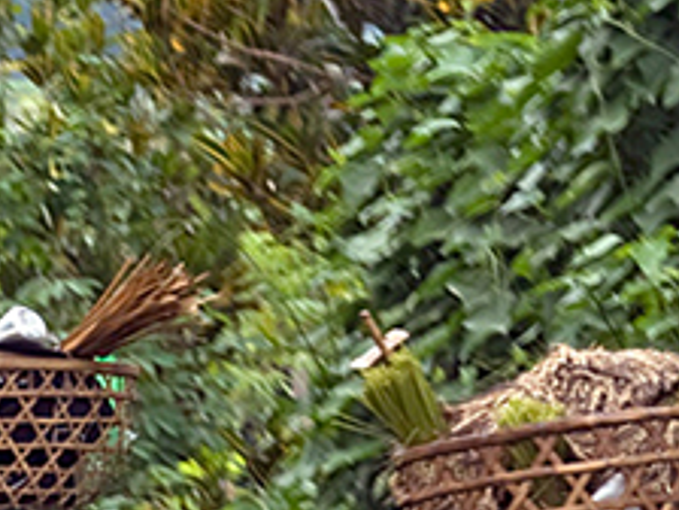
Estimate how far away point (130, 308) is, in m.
14.468
